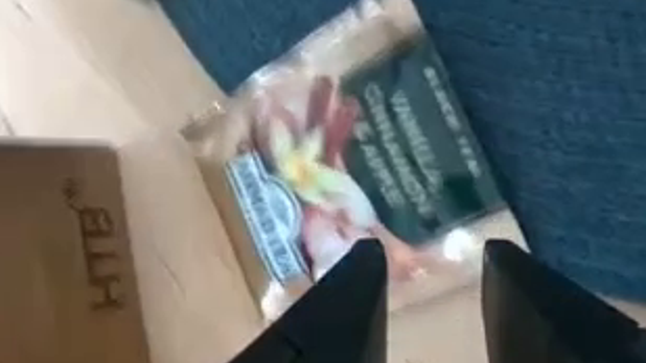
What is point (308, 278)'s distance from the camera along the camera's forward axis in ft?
0.564

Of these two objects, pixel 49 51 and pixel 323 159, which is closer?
pixel 323 159

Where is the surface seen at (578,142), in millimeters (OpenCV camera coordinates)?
(52, -8, 134)

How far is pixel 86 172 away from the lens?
0.208 metres

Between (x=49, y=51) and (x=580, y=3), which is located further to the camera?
(x=49, y=51)

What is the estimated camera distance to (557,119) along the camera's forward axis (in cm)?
13.6

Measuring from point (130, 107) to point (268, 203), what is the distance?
2.52 inches

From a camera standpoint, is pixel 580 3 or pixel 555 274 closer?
pixel 555 274

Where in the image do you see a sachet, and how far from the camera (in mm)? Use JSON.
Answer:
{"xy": [345, 161], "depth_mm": 161}

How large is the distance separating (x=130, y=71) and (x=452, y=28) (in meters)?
0.109

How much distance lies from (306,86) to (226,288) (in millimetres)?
61

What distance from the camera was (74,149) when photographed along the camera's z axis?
0.207m

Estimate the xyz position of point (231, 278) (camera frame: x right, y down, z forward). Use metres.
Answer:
(-0.025, 0.026, 0.190)

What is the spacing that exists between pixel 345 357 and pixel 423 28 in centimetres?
9.9

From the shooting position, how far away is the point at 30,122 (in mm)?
245

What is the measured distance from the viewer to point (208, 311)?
0.641 ft

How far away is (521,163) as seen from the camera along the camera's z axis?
5.54 inches

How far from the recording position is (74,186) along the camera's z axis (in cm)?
20.4
